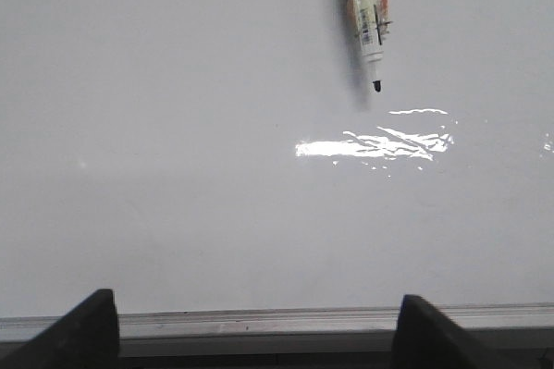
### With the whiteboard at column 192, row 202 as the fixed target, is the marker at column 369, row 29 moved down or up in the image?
down

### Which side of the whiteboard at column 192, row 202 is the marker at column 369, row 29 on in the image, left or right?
right

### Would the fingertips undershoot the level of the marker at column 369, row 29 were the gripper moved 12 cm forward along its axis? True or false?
true

